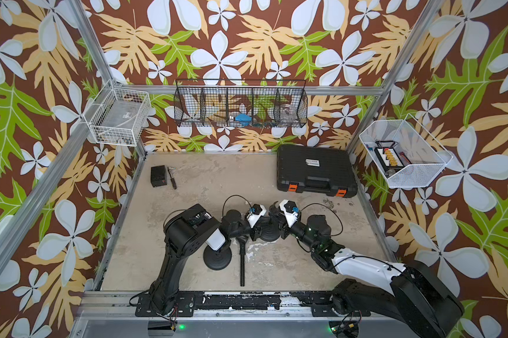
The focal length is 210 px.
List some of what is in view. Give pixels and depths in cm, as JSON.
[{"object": "small black box", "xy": [158, 176], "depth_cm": 107.7}, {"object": "small ratchet screwdriver", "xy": [169, 169], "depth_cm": 113.5}, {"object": "black plastic tool case", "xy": [312, 167], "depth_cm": 107.6}]
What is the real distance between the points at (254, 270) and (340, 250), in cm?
34.6
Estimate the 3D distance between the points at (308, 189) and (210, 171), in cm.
50.7
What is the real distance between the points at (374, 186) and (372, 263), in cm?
63.7
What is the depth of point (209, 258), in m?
0.855
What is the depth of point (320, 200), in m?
1.034
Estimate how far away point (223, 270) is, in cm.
83.7
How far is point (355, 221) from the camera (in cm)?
97.0
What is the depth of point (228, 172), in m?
1.148
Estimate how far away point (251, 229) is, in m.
0.836
